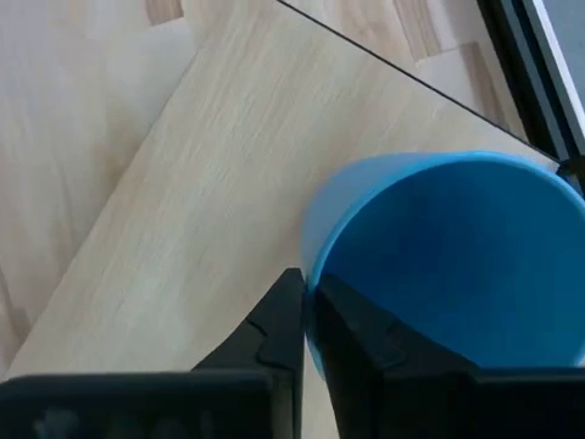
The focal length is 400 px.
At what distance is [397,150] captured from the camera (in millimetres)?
213

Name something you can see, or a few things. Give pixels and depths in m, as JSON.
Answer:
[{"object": "small light-blue cup", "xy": [464, 255], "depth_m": 0.140}]

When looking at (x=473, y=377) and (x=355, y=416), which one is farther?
(x=355, y=416)

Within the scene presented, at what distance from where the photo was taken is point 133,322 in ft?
0.661

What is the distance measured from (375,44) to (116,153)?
181 mm

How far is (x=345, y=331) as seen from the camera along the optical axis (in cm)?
7.7

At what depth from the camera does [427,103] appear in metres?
0.214

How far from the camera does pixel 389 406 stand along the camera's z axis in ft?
0.200

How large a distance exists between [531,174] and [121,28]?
253 mm

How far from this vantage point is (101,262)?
202mm

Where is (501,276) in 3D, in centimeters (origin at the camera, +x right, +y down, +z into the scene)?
(6.7, 1.8, 12.9)

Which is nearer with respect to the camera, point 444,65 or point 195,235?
point 195,235

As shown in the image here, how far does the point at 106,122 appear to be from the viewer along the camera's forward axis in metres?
0.247

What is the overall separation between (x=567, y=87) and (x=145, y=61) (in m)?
0.266

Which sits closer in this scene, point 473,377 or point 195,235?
point 473,377

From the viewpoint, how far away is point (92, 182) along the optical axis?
245 mm

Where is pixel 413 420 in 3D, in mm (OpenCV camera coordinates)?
(16, 27, 53)

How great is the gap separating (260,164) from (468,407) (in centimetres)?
17.9
